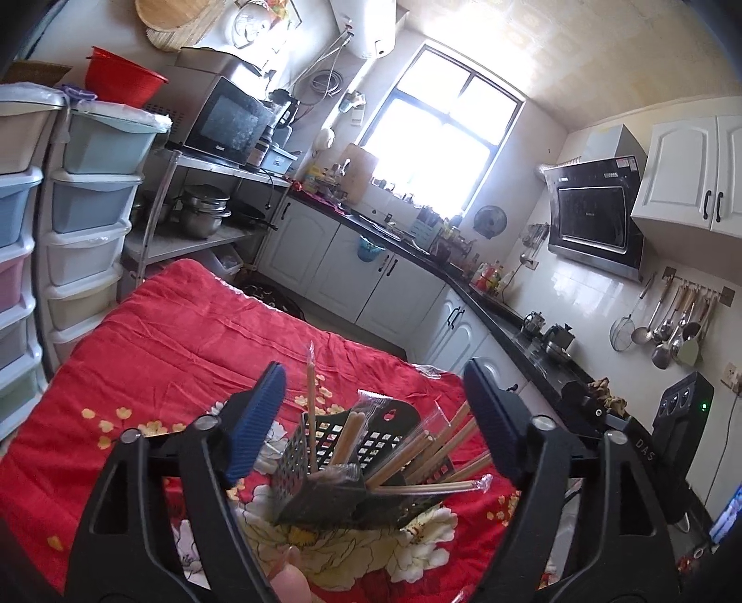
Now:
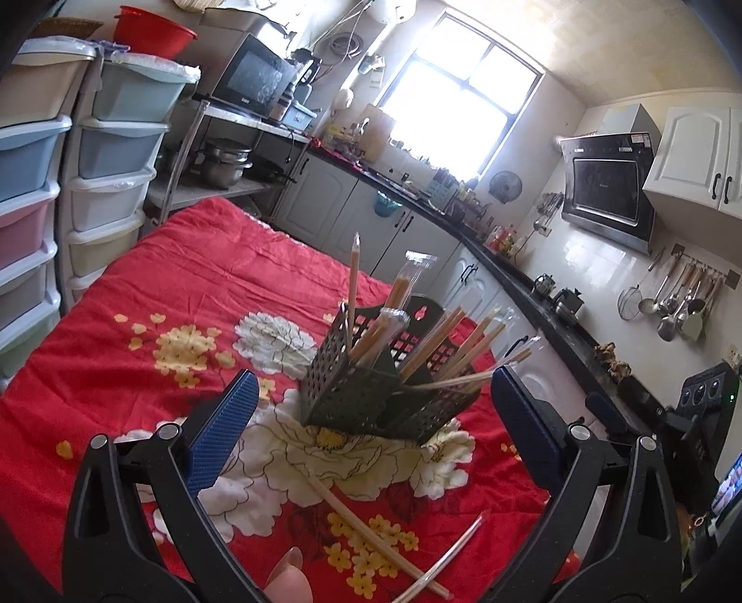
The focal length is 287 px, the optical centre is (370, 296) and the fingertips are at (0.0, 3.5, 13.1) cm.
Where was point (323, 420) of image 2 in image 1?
[294, 518]
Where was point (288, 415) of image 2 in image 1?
[257, 517]
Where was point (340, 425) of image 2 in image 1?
[312, 520]
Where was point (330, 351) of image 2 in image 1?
[298, 453]
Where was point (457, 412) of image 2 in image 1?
[435, 502]
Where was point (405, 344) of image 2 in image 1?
[375, 443]
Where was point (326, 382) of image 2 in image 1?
[294, 489]
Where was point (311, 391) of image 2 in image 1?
[283, 488]
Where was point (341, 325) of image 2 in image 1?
[306, 430]
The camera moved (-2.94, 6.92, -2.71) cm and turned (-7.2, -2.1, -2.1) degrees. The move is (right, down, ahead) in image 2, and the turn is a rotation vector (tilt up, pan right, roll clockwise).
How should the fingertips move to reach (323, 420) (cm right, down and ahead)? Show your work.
Match in image 1: (294, 518)
Lens distortion: too large to triangulate
Depth by eye ≈ 27.7 cm
Right of the camera ≈ -4.8 cm
Down from the camera ≈ 13.0 cm
Offset = (right, down, depth) - fingertips = (-4.8, 13.0, 27.7) - (0.0, 3.5, 13.1) = (-4.8, 9.5, 14.6) cm
Would closing now pinch that exact spot? no
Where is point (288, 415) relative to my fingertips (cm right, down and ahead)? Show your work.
Match in image 1: (257, 517)
Lens distortion: too large to triangulate
Depth by eye ≈ 26.1 cm
Right of the camera ≈ -8.2 cm
Down from the camera ≈ 12.0 cm
Offset = (right, down, depth) - fingertips = (-8.2, 12.0, 26.1) - (0.0, 3.5, 13.1) = (-8.2, 8.5, 13.0) cm
Would closing now pinch that exact spot? no
